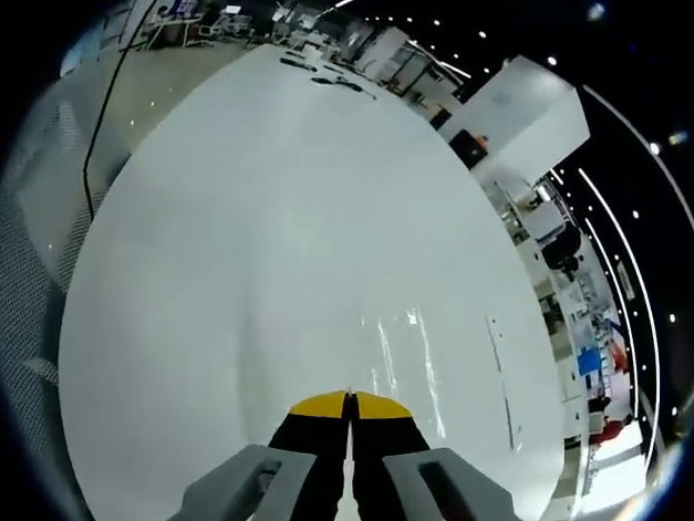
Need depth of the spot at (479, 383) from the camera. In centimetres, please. 27.3 centimetres
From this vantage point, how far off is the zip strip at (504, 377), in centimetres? 31.7 centimetres
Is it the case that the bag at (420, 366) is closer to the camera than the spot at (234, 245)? no
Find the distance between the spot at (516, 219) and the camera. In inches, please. 88.2 inches
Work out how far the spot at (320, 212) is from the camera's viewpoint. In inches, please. 10.9 inches
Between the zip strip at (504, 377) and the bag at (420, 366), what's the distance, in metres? 0.242 metres
